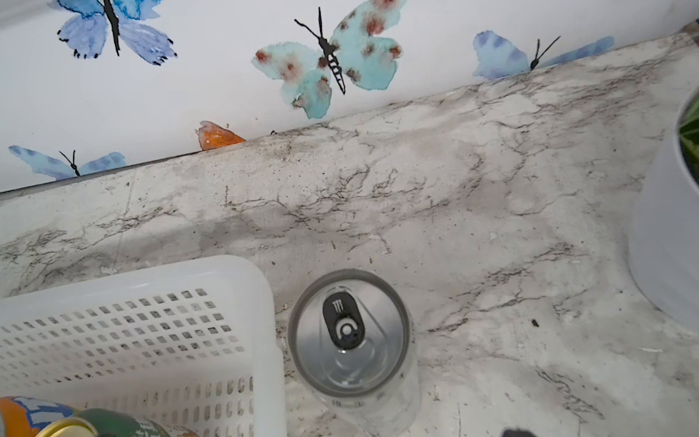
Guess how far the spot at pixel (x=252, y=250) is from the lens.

36.9cm from the camera.

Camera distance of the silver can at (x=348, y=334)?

I'd say 16.9cm.

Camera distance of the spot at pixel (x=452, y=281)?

The camera is 32.7cm from the spot at pixel (x=452, y=281).

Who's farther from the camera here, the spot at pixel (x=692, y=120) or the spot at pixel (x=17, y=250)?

The spot at pixel (x=17, y=250) lies farther out.

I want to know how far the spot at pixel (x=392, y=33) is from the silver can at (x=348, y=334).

The distance is about 30.7cm.

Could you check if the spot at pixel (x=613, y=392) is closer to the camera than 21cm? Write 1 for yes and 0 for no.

0

